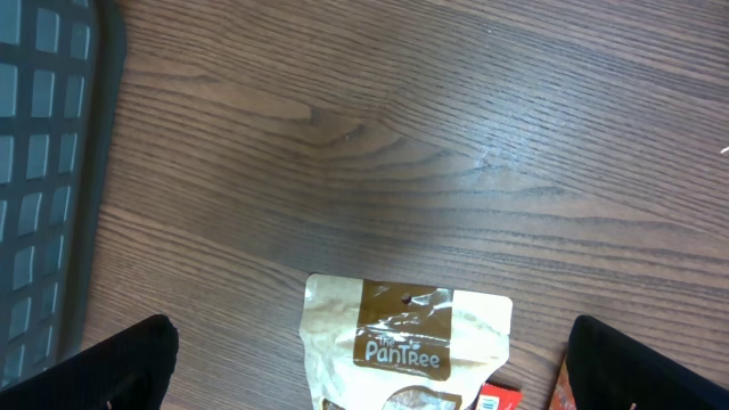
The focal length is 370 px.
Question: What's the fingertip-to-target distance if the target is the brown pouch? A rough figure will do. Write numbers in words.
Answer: nineteen centimetres

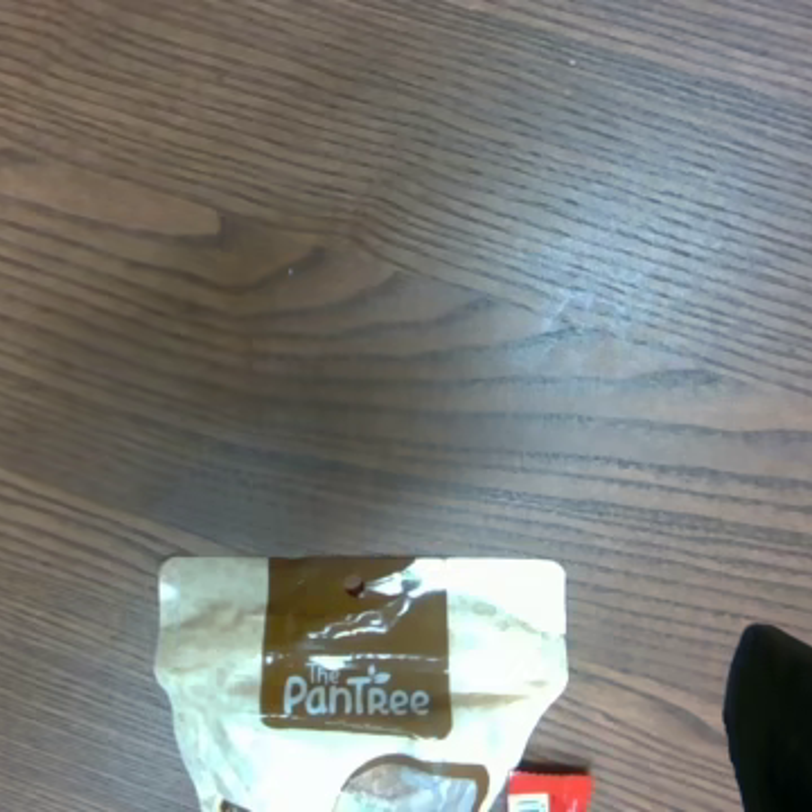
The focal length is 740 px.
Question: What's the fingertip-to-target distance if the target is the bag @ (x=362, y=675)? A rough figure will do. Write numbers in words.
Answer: nineteen centimetres

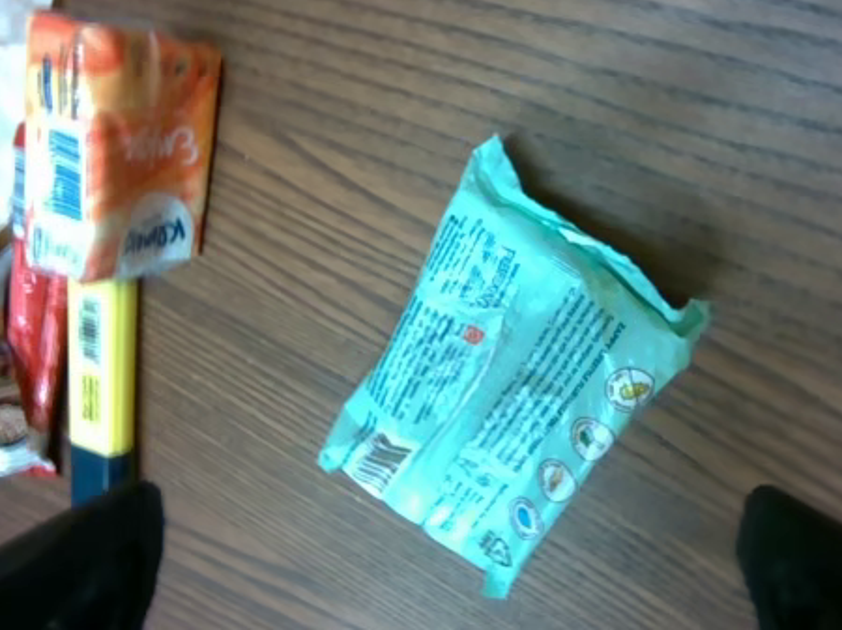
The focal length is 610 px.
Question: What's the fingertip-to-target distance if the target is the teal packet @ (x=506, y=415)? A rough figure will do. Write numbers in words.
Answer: eight centimetres

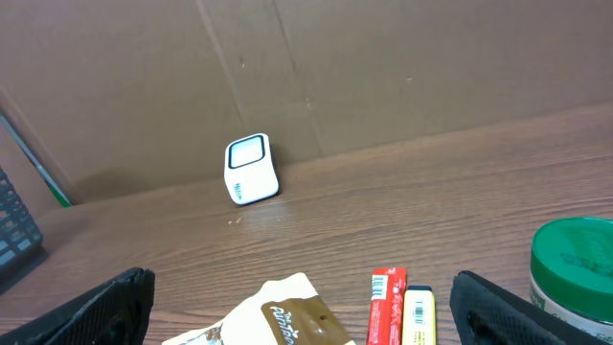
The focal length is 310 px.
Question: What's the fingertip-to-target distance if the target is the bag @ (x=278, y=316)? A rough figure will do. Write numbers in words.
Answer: twenty-two centimetres

